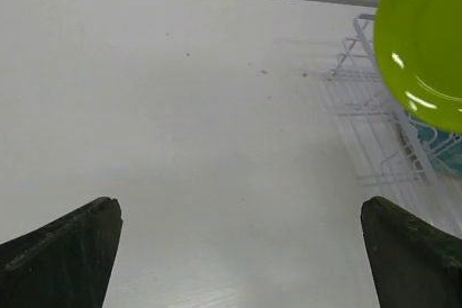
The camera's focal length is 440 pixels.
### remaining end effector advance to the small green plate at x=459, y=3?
approximately 0.221 meters

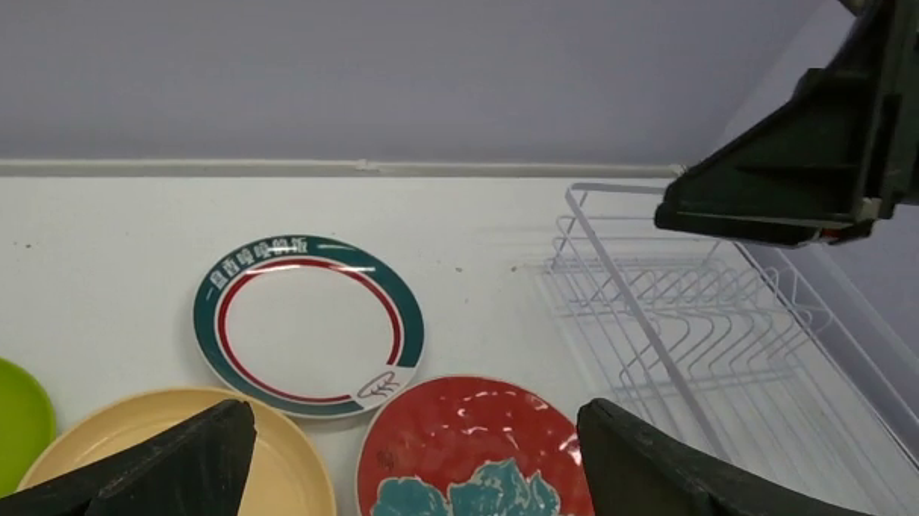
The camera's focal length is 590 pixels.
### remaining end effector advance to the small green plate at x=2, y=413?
approximately 0.133 meters

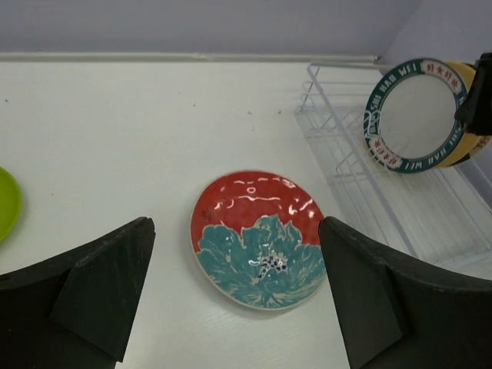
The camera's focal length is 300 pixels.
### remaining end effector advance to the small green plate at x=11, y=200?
approximately 0.140 meters

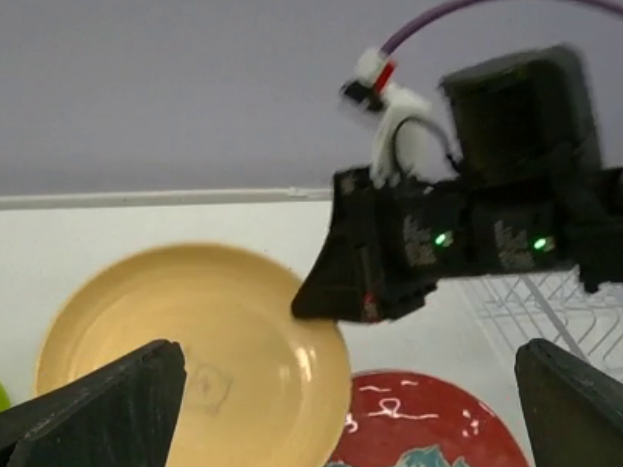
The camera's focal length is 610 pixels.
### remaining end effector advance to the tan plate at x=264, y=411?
approximately 0.110 meters

